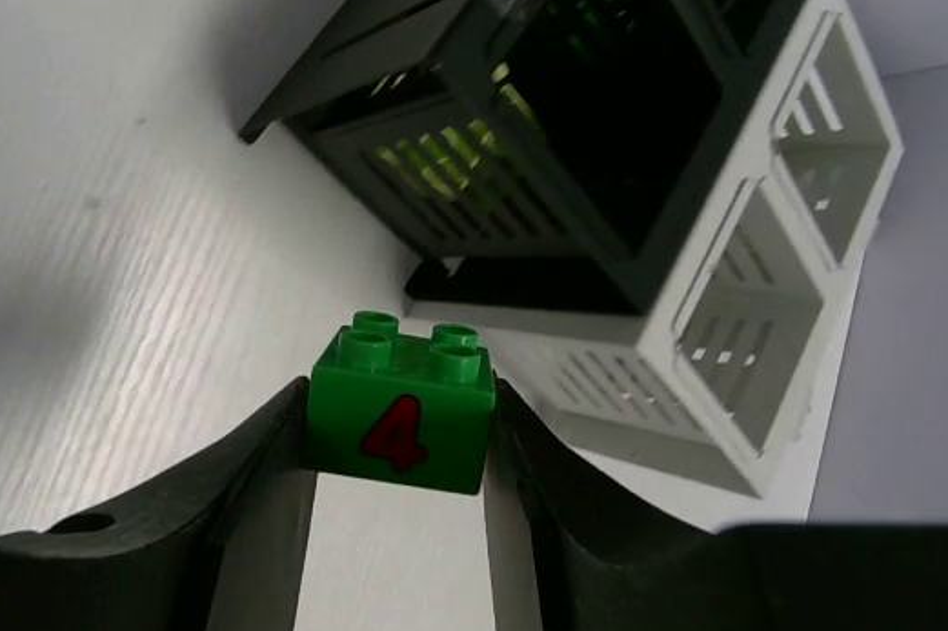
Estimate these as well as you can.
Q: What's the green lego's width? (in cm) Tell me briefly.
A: Width-wise, the green lego comes in at 3.1 centimetres.
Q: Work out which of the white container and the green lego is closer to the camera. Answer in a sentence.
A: Between the white container and the green lego, the one closer to the camera is the green lego.
